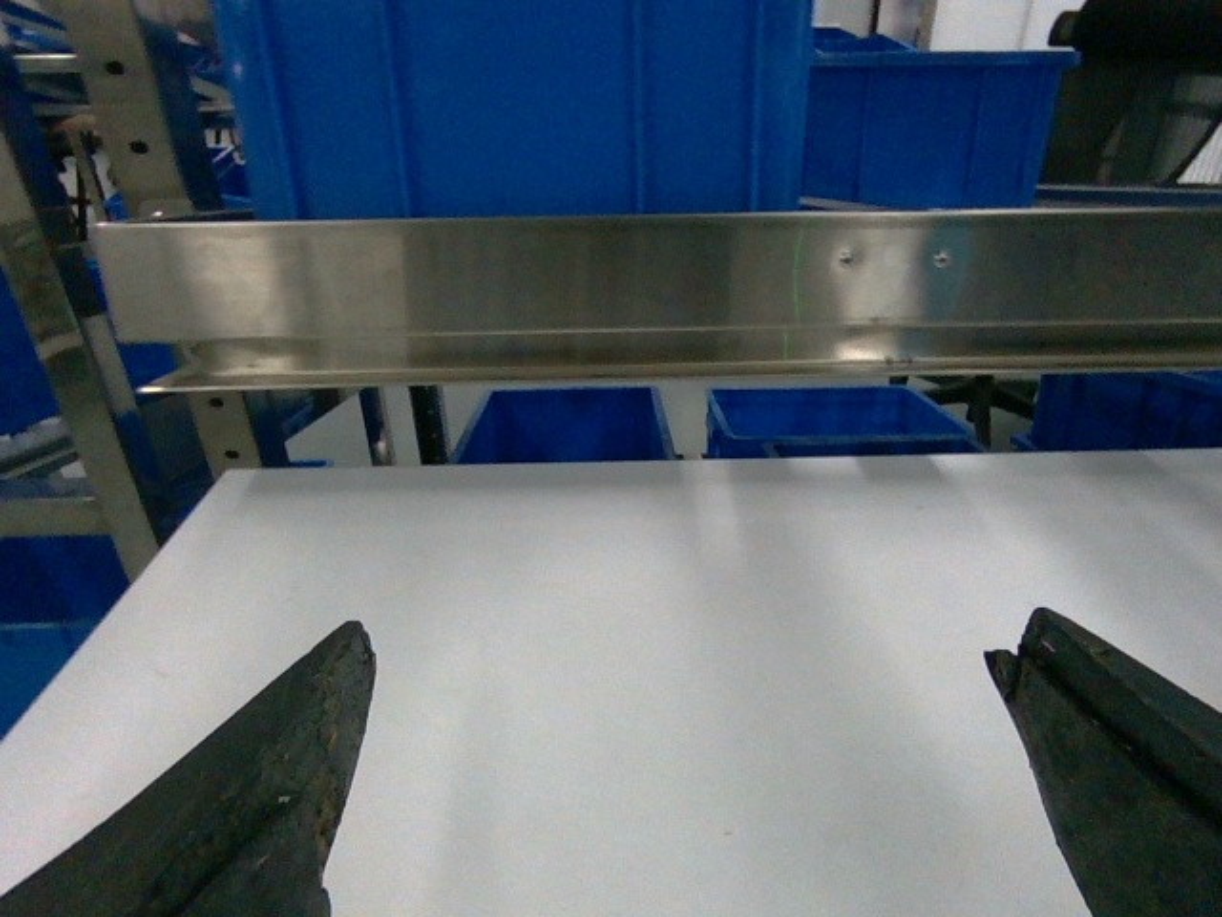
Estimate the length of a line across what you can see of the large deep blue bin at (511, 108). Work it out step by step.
Physical span ≈ 31.6 cm
Endpoints: (237, 108), (802, 108)
Apparent span = 802 - 237 = 565 px
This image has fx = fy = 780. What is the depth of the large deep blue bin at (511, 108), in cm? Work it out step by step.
Depth = focal length · physical span / apparent span = 780 · 31.6 / 565 = 43.6 cm
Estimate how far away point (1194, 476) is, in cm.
55.3
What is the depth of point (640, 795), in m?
0.325
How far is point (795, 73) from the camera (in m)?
0.430
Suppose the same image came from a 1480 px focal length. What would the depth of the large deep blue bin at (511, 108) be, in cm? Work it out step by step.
Depth = focal length · physical span / apparent span = 1480 · 31.6 / 565 = 82.8 cm
